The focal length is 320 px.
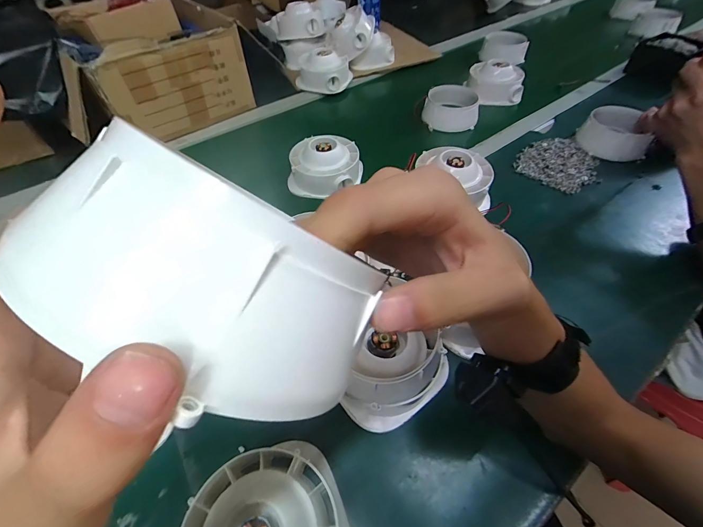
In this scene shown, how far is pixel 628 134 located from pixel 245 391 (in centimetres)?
77.3

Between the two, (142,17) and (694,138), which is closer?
(694,138)

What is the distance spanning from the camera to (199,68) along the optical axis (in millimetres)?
656

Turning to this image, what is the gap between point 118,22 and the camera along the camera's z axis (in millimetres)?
671

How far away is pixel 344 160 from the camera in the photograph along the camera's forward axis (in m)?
0.590

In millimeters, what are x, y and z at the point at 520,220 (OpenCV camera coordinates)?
(310, -79, 595)

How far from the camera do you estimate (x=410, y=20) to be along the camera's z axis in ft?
5.282

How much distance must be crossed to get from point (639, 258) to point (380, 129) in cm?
71.6

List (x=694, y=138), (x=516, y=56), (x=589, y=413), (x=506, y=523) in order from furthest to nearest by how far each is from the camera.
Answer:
1. (x=516, y=56)
2. (x=694, y=138)
3. (x=506, y=523)
4. (x=589, y=413)

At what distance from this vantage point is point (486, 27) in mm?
1086

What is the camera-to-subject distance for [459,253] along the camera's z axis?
14.1 centimetres

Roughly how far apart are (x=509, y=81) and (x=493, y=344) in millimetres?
766

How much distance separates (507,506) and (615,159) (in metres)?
0.643

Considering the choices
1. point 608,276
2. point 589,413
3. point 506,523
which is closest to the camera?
point 589,413

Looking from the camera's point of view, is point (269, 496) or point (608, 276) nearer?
point (269, 496)

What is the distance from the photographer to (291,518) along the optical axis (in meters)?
0.266

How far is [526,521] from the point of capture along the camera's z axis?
29.8cm

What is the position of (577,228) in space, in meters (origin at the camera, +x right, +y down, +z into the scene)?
(0.377, -0.058, 0.539)

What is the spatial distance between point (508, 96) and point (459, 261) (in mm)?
836

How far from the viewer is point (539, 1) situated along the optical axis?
1195 millimetres

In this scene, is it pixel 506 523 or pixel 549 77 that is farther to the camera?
pixel 549 77

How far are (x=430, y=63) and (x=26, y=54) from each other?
0.928m

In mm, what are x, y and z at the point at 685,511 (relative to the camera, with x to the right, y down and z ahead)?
(233, 173, 226)
